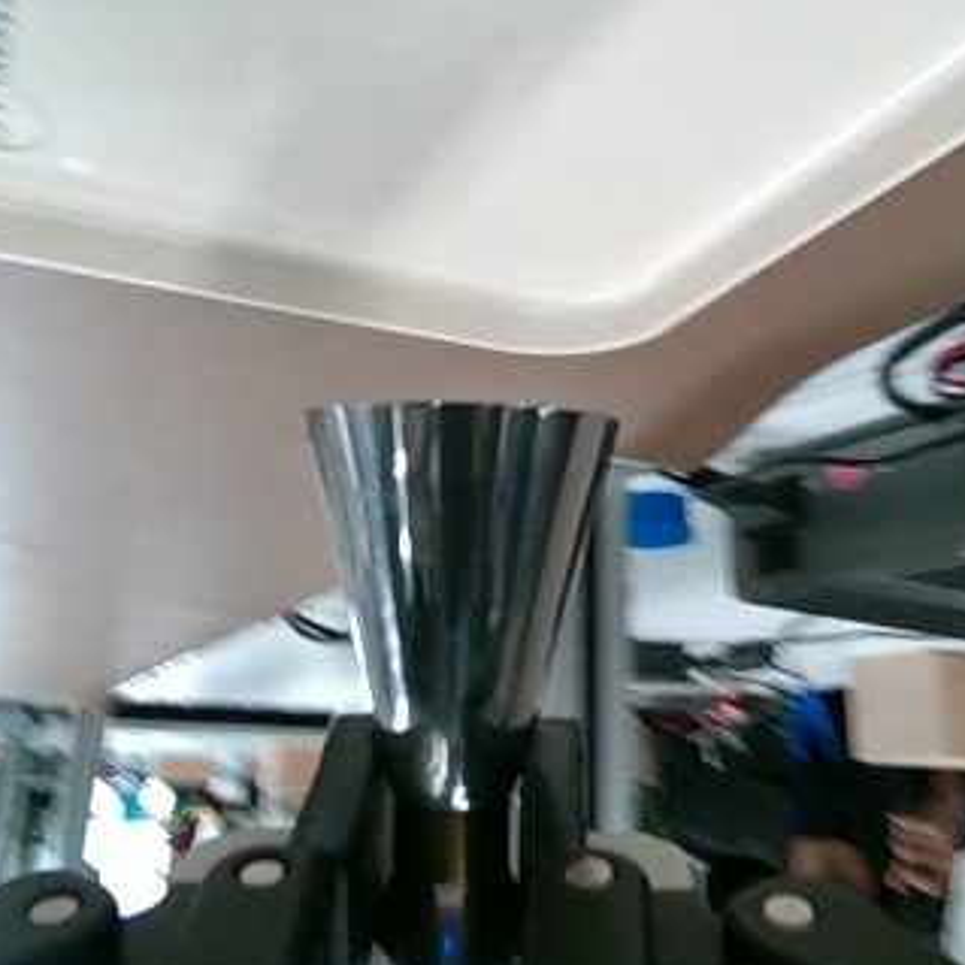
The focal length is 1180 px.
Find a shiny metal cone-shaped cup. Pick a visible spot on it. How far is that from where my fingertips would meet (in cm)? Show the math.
Where the fingertips would meet: pixel (453, 831), depth ≈ 16.4 cm
Shiny metal cone-shaped cup: pixel (461, 503), depth ≈ 13.7 cm
Ahead = object depth - fingertip depth = 13.7 - 16.4 = -2.7 cm
Right of the fingertips ≈ 0.3 cm
Down from the fingertips ≈ -4.9 cm
Straight-line distance = sqrt(ahead^2 + right^2 + down^2) = sqrt((-2.7)^2 + 0.3^2 + (-4.9)^2) = 5.6 cm
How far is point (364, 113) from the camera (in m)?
0.241
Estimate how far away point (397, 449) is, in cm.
13.7
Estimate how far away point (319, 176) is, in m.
0.265
